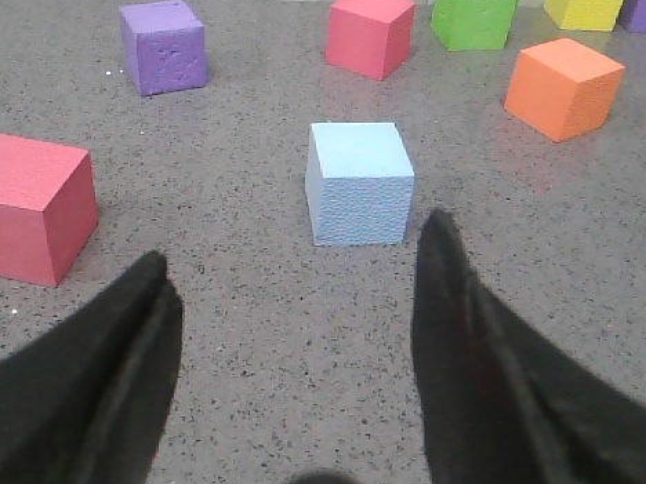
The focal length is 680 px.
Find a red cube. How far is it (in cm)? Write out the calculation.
Position in the image: (22, 207)
Edge pixels: (6, 276), (33, 139)
Apparent size = sqrt((33 - 6)**2 + (276 - 139)**2) = 140 px
True size ~ 8.2 cm
Distance from the camera = focal length * true size / apparent size = 680 * 8.2 / 140 = 39.8 cm
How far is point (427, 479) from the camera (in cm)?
32.1
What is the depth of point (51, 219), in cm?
37.8
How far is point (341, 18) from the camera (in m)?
0.62
